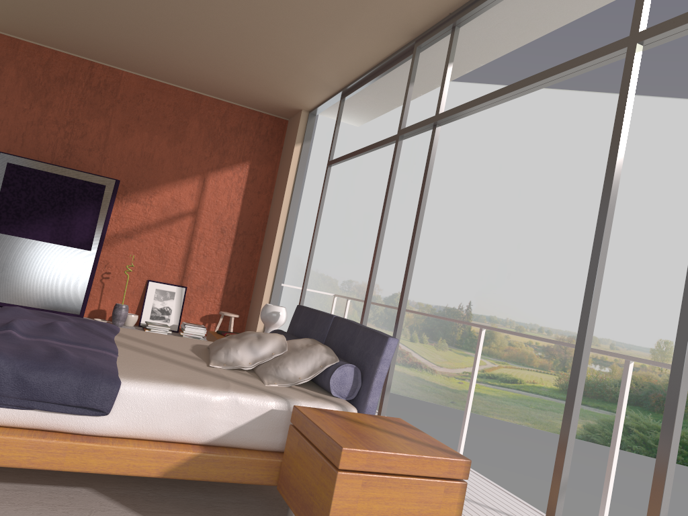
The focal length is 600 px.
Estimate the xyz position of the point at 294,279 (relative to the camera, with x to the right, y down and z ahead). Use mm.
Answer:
(-2086, 894, 25164)

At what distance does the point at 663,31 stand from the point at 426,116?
22504 millimetres

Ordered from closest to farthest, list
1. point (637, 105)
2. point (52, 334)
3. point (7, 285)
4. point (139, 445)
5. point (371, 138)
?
point (139, 445) < point (52, 334) < point (7, 285) < point (637, 105) < point (371, 138)

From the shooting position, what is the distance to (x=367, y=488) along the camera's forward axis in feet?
7.19

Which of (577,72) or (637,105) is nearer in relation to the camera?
(577,72)

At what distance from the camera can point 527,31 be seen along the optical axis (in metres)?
4.17

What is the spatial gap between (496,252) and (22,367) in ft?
70.9

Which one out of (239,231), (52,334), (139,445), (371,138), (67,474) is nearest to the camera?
(139,445)

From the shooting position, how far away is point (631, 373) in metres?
3.13

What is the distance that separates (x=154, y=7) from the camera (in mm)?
5005

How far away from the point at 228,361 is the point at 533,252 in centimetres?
2051

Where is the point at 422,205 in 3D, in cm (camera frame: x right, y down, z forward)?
(53, -36, 407)

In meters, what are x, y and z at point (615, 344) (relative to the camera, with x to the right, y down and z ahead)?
(9.65, 3.07, 21.16)

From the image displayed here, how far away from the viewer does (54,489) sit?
267 centimetres

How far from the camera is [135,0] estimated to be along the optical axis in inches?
195

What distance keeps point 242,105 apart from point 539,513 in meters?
5.71

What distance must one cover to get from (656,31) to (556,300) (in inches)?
817

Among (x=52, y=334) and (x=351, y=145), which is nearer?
(x=52, y=334)

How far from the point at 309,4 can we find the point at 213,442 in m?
3.22

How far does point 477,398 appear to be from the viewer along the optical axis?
2237cm

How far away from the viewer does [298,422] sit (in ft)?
8.62

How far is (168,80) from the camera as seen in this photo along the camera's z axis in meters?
7.00
